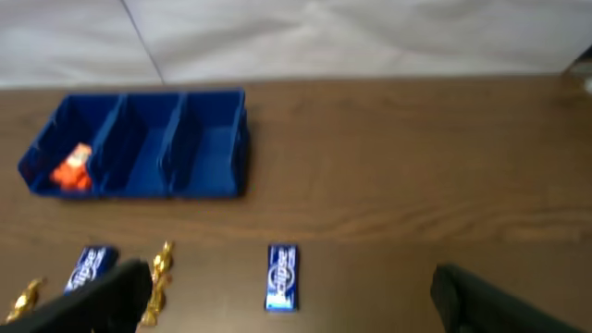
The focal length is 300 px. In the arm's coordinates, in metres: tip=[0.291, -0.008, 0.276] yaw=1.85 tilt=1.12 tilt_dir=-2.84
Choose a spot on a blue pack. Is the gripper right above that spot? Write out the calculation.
Blue pack: at (282, 264)
Going straight down, the gripper lands: below the picture
Gap right in the picture ≈ -0.028 m
Gap up in the picture ≈ 0.087 m
Picture right, in the arm's axes = (cos(yaw), sin(yaw)) = (cos(1.85), sin(1.85)) = (-0.276, 0.961)
Picture up, in the arm's axes = (-sin(yaw), cos(yaw)) = (-0.961, -0.276)
Move = gap right · picture right + gap up · picture up = -0.028 · (-0.276, 0.961) + 0.087 · (-0.961, -0.276) = (-0.076, -0.051) m
New position = tip + move = (0.291, -0.008) + (-0.076, -0.051) = (0.215, -0.059) m
Length of the move = √((-0.076)² + (-0.051)²) = 0.092 m
Lined up (within 0.02 m)? 0.092 ≥ 0.02, so no
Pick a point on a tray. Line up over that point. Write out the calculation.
Tray: at (167, 138)
Going straight down, the gripper lands: below the picture
Gap right in the picture ≈ -0.191 m
Gap up in the picture ≈ 0.243 m
Picture right, in the arm's axes = (cos(yaw), sin(yaw)) = (cos(1.85), sin(1.85)) = (-0.276, 0.961)
Picture up, in the arm's axes = (-sin(yaw), cos(yaw)) = (-0.961, -0.276)
Move = gap right · picture right + gap up · picture up = -0.191 · (-0.276, 0.961) + 0.243 · (-0.961, -0.276) = (-0.181, -0.251) m
New position = tip + move = (0.291, -0.008) + (-0.181, -0.251) = (0.110, -0.259) m
Length of the move = √((-0.181)² + (-0.251)²) = 0.309 m
Lined up before the move (within 0.02 m)? 0.309 ≥ 0.02, so no
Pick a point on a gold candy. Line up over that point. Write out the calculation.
Gold candy: at (25, 302)
Going straight down, the gripper lands: below the picture
Gap right in the picture ≈ -0.340 m
Gap up in the picture ≈ 0.042 m
Picture right, in the arm's axes = (cos(yaw), sin(yaw)) = (cos(1.85), sin(1.85)) = (-0.276, 0.961)
Picture up, in the arm's axes = (-sin(yaw), cos(yaw)) = (-0.961, -0.276)
Move = gap right · picture right + gap up · picture up = -0.340 · (-0.276, 0.961) + 0.042 · (-0.961, -0.276) = (0.053, -0.338) m
New position = tip + move = (0.291, -0.008) + (0.053, -0.338) = (0.344, -0.346) m
Length of the move = √(0.053² + (-0.338)²) = 0.342 m
Lined up before the move (within 0.02 m)? 0.342 ≥ 0.02, so no
